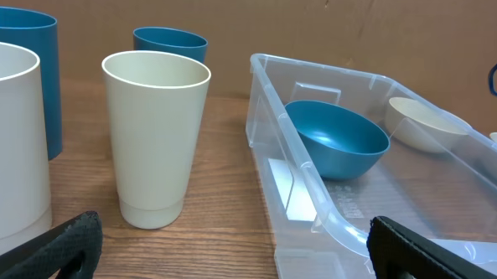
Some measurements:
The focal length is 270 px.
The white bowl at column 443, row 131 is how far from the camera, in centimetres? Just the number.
37.6

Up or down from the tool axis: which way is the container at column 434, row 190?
down

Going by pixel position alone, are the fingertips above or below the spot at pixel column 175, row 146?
Below.

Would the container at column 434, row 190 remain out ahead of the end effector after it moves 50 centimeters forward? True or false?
False.

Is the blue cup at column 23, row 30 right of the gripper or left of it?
left

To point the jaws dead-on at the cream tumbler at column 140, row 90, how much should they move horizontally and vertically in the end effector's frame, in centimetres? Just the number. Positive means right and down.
-7.0, -1.1

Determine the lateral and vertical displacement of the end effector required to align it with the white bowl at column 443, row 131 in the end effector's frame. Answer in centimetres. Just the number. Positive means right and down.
28.8, 9.7

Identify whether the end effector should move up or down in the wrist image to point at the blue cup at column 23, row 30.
up

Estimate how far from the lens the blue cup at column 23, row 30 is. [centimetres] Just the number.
25.6

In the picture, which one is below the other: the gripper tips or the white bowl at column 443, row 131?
The gripper tips.

